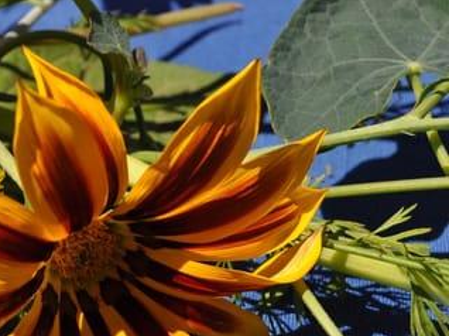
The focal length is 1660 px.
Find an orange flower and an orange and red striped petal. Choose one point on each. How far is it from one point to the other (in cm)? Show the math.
Orange flower: at (113, 256), depth: about 30.2 cm
Orange and red striped petal: at (237, 196), depth: about 28.0 cm
Difference in the image plane: about 2.2 cm
Depth difference = 30.2 - 28.0 = 2.2 cm
Total distance = sqrt(difference in the image plane^2 + depth difference^2) = sqrt(2.2^2 + 2.2^2) = 3.1 cm
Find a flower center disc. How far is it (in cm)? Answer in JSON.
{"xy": [86, 256], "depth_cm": 29.9}
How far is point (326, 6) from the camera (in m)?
0.34
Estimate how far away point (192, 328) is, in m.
0.30
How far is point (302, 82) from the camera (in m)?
0.33
